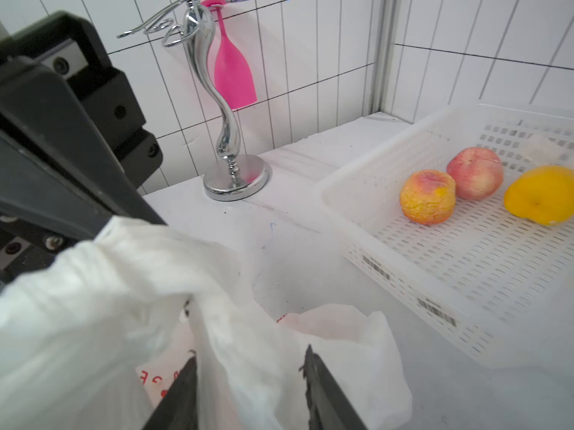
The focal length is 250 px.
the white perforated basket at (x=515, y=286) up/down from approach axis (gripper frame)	down: 4 inches
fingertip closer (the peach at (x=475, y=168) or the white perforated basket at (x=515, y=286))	the white perforated basket
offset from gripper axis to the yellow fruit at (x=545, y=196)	right: 14 inches, down: 1 inch
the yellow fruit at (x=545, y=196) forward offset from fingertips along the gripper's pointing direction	10 inches
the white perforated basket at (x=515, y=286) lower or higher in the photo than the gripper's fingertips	higher
